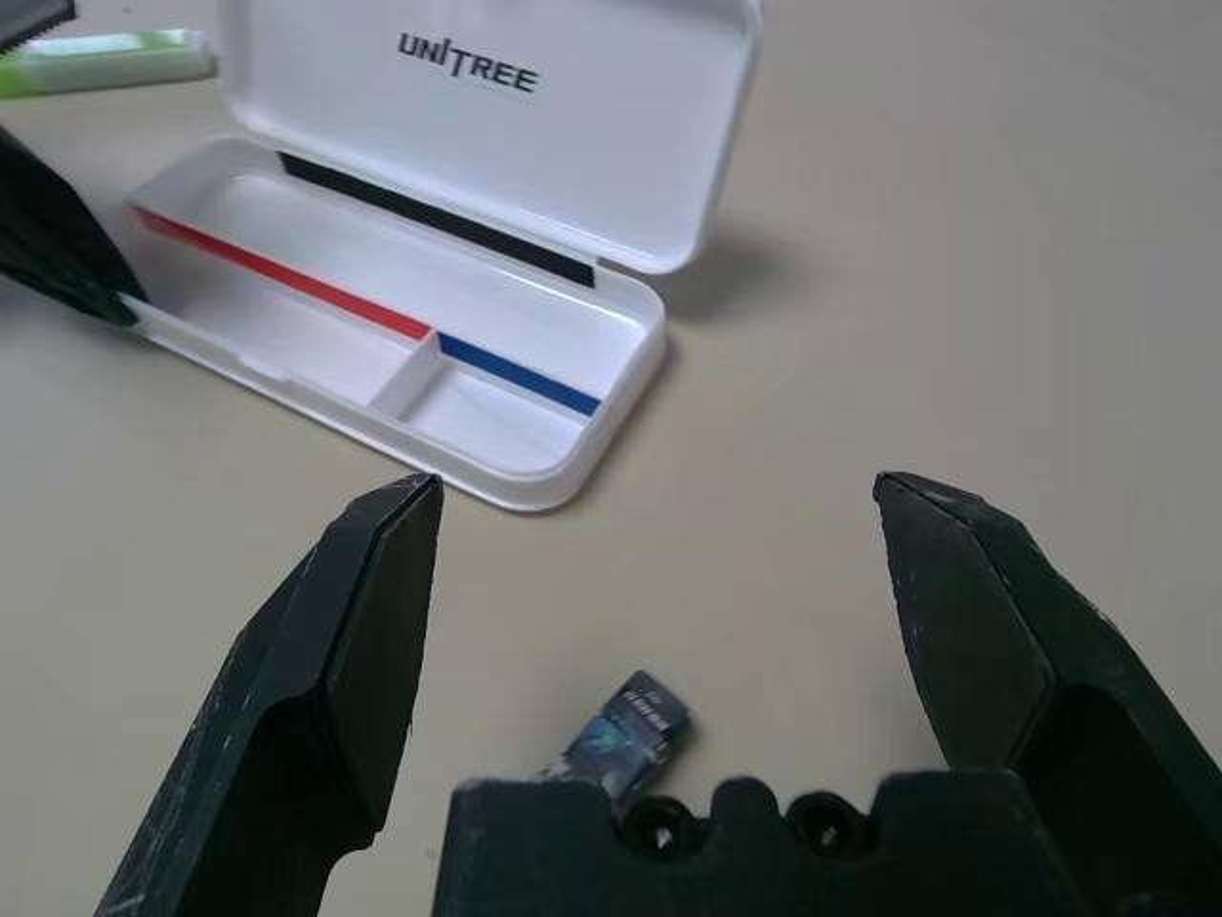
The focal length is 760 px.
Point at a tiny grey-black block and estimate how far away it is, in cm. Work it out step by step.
Location: (627, 730)
Edges: (588, 721), (651, 779)
Size in pixels = sqrt((651 - 588)^2 + (779 - 721)^2) = 86 px
True size ≈ 1.9 cm
Distance = focal length * true size / size in pixels = 760 * 1.9 / 86 = 16.8 cm
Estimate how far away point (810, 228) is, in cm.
29.5
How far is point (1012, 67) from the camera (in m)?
0.379
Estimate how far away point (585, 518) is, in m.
0.215
